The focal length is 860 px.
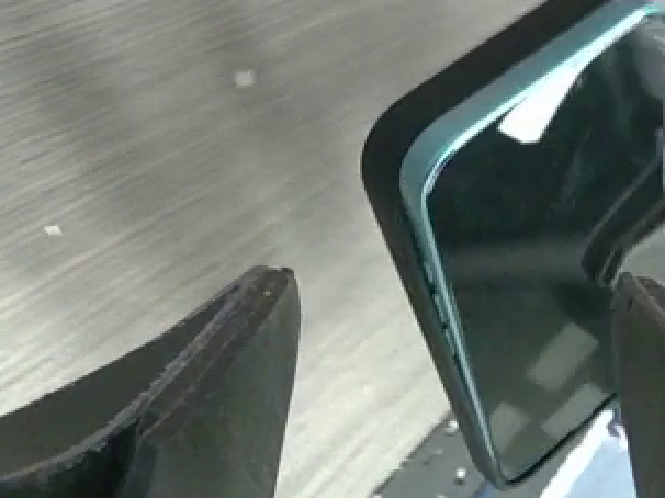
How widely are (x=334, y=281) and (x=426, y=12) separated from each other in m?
0.119

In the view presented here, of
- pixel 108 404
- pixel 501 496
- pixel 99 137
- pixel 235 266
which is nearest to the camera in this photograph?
pixel 108 404

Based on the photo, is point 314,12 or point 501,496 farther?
point 501,496

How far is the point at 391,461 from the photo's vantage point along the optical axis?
386 mm

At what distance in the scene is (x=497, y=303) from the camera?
0.643 feet

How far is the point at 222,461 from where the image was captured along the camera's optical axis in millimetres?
105

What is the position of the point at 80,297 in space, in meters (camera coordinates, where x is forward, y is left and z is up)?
(0.259, 0.070, -0.013)

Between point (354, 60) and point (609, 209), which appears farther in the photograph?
point (354, 60)

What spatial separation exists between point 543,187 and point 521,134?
0.064ft

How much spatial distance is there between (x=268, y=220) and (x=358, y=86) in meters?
0.065

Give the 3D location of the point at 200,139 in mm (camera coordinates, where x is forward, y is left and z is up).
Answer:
(281, 41, 35)

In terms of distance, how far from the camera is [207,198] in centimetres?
28.6

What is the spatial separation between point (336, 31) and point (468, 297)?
0.161m

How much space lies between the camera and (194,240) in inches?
11.23

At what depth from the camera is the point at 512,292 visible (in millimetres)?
198

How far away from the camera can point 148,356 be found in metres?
0.105

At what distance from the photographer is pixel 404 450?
1.287ft

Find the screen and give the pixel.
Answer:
(547, 240)
